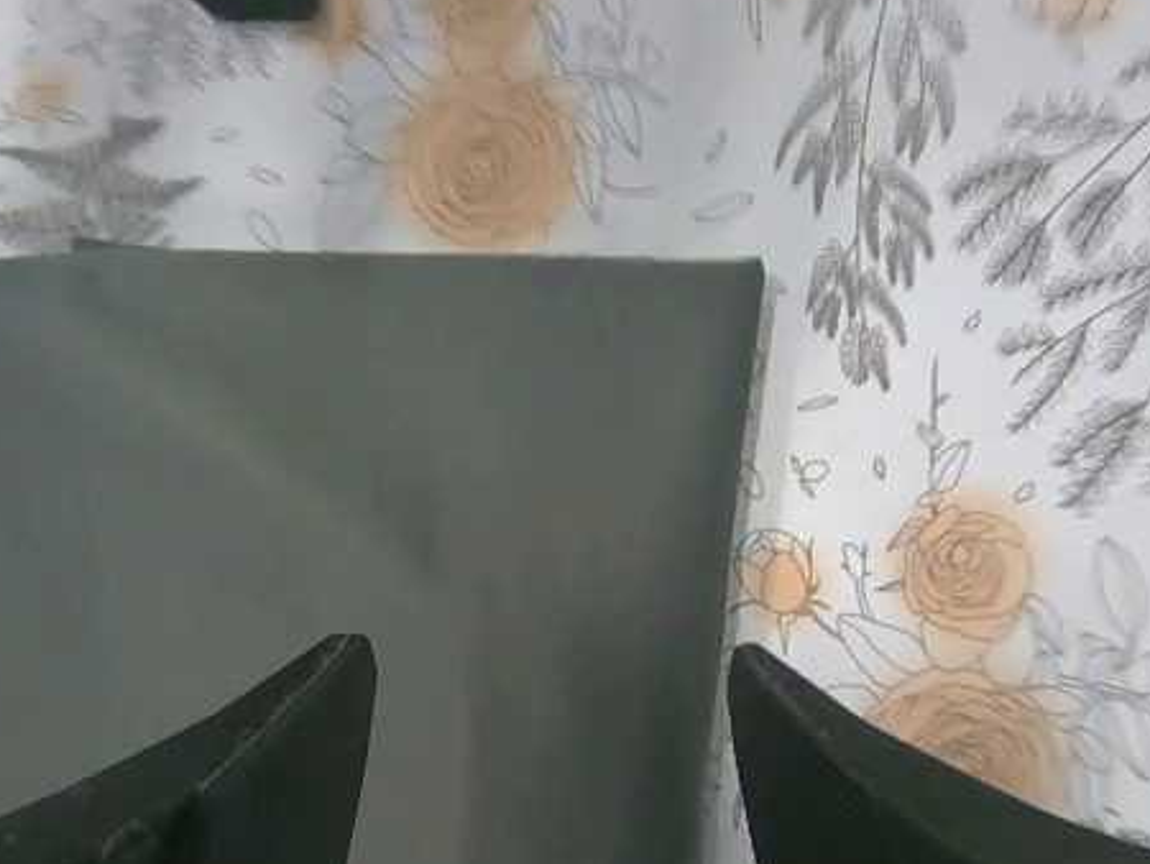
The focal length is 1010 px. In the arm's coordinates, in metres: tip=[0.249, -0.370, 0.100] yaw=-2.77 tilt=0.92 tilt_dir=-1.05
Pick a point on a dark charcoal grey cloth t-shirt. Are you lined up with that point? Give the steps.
Dark charcoal grey cloth t-shirt: at (318, 481)
Where the gripper would land, going straight down: (614, 629)
Error right in the picture ≈ -0.070 m
Error up in the picture ≈ 0.035 m
Picture right, in the arm's axes = (cos(yaw), sin(yaw)) = (cos(-2.77), sin(-2.77)) = (-0.932, -0.363)
Picture up, in the arm's axes = (-sin(yaw), cos(yaw)) = (0.363, -0.932)
Move = error right × picture right + error up × picture up = -0.070 × (-0.932, -0.363) + 0.035 × (0.363, -0.932) = (0.078, -0.007) m
Goal = tip + move = (0.249, -0.370) + (0.078, -0.007) = (0.327, -0.377) m
Length of the move = √(0.078² + (-0.007)²) = 0.078 m
Lined up (within 0.02 m)? 0.078 ≥ 0.02, so no
